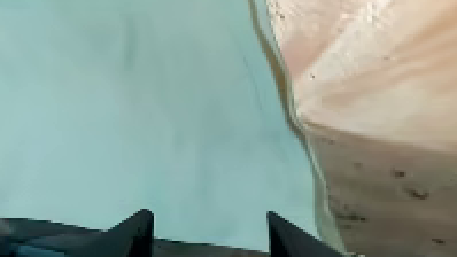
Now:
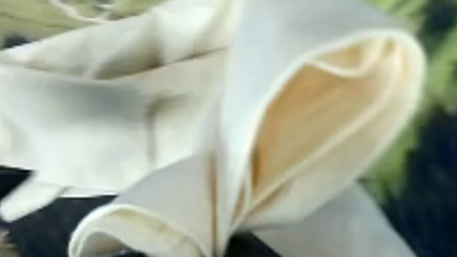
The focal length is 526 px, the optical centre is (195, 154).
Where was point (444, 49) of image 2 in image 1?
out of view
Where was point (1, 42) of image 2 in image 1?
out of view
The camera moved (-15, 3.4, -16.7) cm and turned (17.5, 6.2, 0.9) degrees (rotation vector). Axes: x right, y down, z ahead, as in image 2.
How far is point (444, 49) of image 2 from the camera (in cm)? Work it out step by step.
Same point in image 1: out of view, so can't triangulate
Depth by eye: about 39.0 cm
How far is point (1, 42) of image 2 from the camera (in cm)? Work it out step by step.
Same point in image 1: out of view, so can't triangulate
Depth by eye: about 56.3 cm
